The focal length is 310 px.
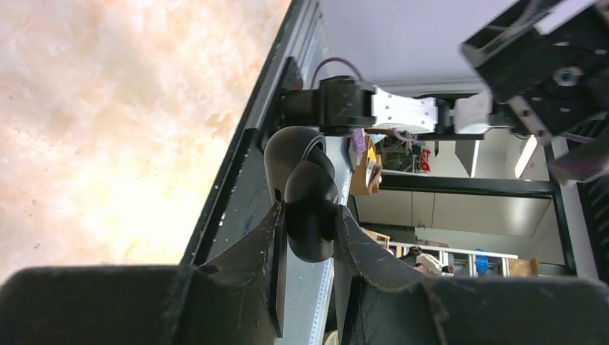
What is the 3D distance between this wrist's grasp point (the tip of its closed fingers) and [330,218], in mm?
21

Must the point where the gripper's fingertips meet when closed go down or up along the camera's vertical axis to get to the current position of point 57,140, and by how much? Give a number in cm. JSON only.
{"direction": "up", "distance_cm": 4.1}

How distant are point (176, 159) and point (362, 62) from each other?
1.976ft

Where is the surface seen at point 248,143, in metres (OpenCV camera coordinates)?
(-0.087, -0.041, 0.439)

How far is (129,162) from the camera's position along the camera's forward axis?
10.23 inches

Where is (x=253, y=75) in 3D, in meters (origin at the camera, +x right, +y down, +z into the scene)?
(-0.080, -0.140, 0.447)

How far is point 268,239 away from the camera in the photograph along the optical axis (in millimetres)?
98

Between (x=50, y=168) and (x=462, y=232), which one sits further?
(x=462, y=232)

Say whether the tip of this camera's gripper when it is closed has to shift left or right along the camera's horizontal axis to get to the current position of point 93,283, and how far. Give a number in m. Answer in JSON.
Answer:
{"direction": "left", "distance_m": 0.024}

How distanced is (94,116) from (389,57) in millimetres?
673

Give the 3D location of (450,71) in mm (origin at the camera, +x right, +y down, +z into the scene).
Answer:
(340, -243, 744)

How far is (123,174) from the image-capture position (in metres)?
0.254

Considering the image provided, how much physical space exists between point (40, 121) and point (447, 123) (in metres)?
0.598

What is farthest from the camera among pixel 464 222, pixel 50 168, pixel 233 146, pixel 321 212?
pixel 464 222

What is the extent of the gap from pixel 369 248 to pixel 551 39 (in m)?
0.248

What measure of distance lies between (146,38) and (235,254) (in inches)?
10.27

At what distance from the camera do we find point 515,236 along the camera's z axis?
448.7 cm

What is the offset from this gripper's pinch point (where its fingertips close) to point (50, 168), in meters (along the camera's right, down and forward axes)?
(-0.172, -0.022, 0.055)

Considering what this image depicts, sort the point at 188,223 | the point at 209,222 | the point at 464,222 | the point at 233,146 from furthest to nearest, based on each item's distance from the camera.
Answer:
the point at 464,222 → the point at 233,146 → the point at 209,222 → the point at 188,223

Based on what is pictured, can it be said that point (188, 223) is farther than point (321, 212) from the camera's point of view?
Yes

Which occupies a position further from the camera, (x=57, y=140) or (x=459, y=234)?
(x=459, y=234)

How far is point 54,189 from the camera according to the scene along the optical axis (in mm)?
207

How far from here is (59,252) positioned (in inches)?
8.31

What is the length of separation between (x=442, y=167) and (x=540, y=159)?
1313 mm

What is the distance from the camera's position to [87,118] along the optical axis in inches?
8.84

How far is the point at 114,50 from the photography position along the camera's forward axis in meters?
0.242

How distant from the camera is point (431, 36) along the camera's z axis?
680 millimetres
